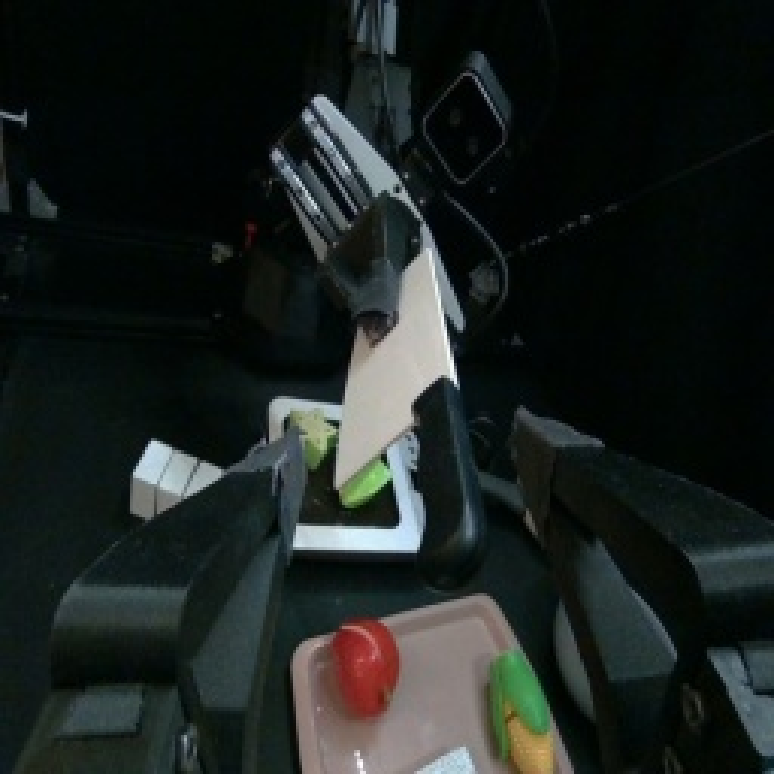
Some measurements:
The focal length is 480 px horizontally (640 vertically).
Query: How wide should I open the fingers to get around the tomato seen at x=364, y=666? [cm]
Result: 4.7 cm
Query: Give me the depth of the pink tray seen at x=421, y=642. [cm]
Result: 41.3 cm
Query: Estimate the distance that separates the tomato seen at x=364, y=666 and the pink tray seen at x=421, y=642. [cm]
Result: 9.0 cm
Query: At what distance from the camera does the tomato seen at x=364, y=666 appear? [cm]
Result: 33.7 cm
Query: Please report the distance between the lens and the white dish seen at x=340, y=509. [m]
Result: 0.423 m
